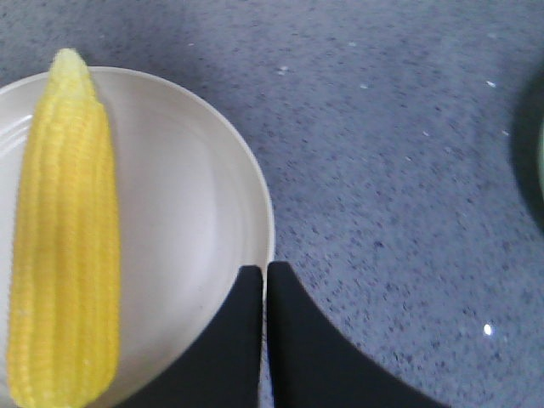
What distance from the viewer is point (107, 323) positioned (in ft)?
0.669

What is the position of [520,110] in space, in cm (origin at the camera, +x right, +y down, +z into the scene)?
(17.6, -5.0, 28.9)

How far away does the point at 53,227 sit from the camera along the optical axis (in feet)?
0.648

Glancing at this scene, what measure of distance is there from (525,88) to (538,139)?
0.038 meters

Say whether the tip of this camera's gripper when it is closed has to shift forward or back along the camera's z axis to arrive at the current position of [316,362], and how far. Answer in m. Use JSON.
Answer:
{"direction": "back", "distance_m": 0.051}

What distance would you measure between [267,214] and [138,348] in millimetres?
98

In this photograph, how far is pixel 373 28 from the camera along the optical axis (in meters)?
0.293

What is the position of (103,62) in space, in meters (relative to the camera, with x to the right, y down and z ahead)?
(-0.101, -0.076, 0.266)

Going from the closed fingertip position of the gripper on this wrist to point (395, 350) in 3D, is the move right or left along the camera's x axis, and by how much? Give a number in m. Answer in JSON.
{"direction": "right", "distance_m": 0.076}

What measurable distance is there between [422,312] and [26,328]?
208 mm

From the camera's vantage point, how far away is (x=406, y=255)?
0.255 metres

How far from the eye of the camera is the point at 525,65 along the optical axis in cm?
29.8

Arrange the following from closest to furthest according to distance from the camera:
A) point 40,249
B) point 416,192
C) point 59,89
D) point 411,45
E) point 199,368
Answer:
point 199,368 → point 40,249 → point 59,89 → point 416,192 → point 411,45

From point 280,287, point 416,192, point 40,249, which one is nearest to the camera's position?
point 280,287

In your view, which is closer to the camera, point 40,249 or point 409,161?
point 40,249

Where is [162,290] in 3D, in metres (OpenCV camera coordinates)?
(-0.055, 0.059, 0.231)

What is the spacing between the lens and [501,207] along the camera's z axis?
0.269 metres

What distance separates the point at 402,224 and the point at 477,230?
4.8 centimetres

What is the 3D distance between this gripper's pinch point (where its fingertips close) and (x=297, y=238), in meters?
0.132

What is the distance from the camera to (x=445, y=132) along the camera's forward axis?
0.279 metres

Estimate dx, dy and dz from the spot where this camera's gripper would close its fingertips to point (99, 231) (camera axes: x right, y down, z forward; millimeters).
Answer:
(-81, -6, 89)

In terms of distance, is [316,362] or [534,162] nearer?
[316,362]

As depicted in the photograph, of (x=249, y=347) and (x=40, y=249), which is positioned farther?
(x=40, y=249)

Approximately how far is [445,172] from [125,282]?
0.207 metres

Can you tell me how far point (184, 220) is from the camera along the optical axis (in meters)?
0.241

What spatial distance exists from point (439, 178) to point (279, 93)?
117 millimetres

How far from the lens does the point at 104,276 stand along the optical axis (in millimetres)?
207
